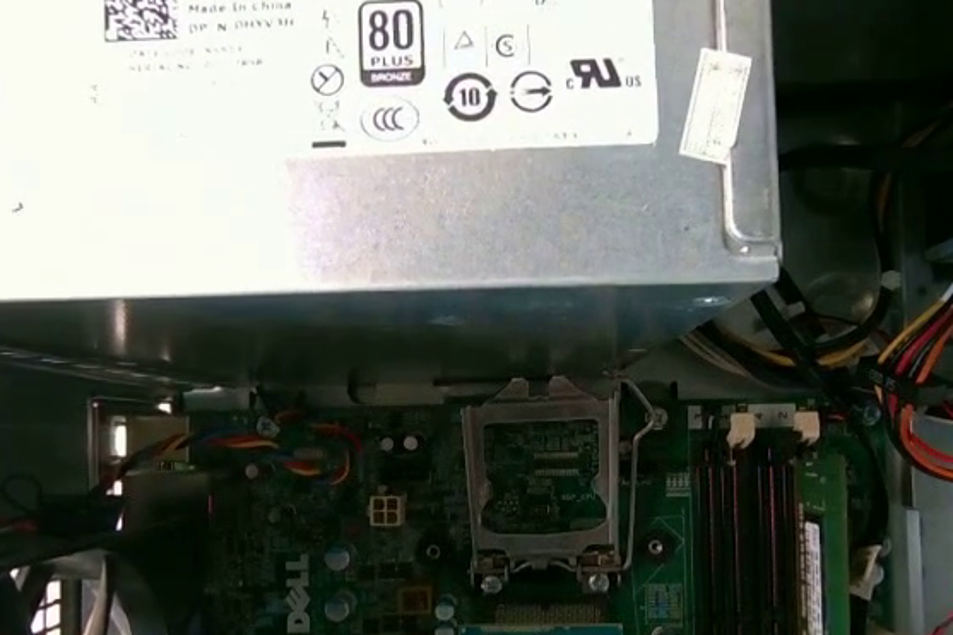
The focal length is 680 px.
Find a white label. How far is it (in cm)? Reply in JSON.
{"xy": [722, 72], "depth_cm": 9.1}
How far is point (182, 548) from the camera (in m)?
0.172
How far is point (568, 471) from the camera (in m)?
0.231
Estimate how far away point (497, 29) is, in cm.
9.1
